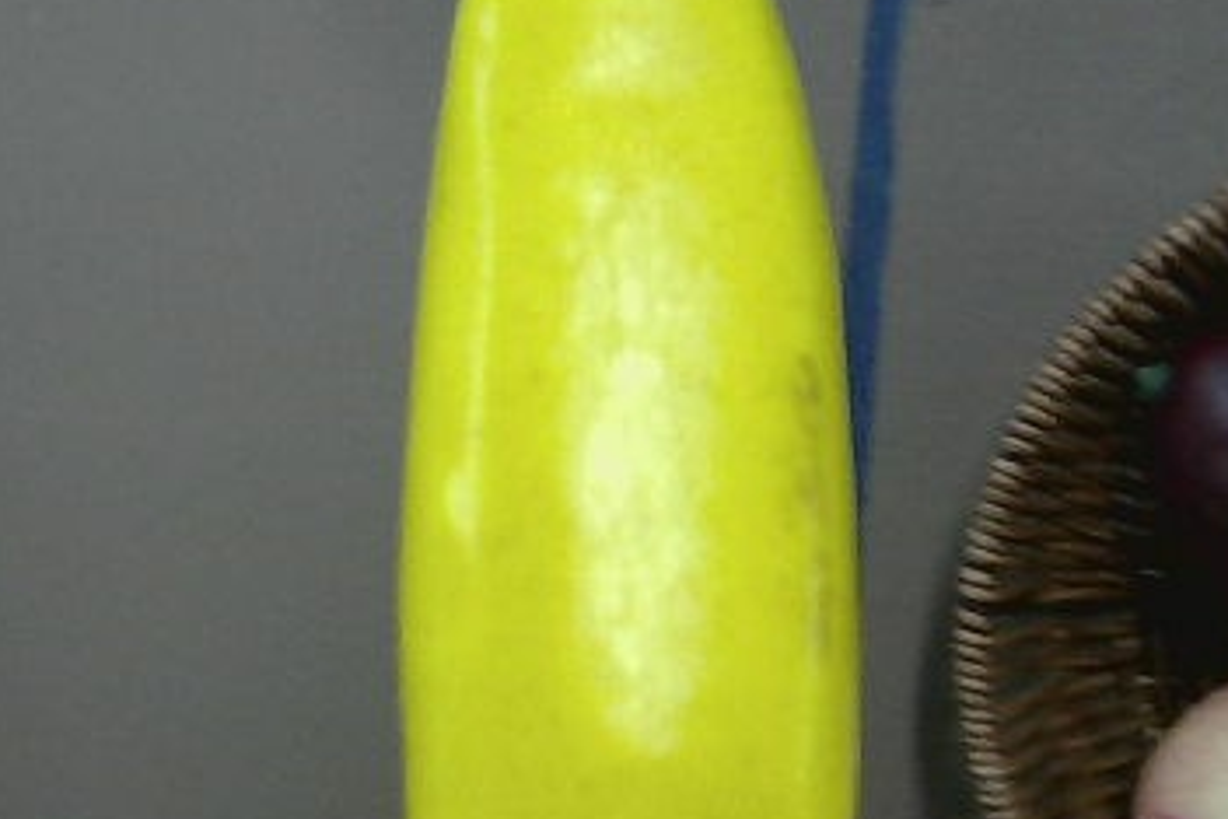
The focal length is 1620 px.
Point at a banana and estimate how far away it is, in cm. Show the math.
Position in the image: (627, 572)
Edges: (407, 488), (851, 488)
Span in pixels = 851 − 407 = 444 px
True span ≈ 3.7 cm
Depth = focal length × true span ÷ span in pixels = 1620 × 3.7 ÷ 444 = 13.5 cm
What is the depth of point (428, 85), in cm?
41.7
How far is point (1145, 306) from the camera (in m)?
0.334
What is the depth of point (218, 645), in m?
0.435
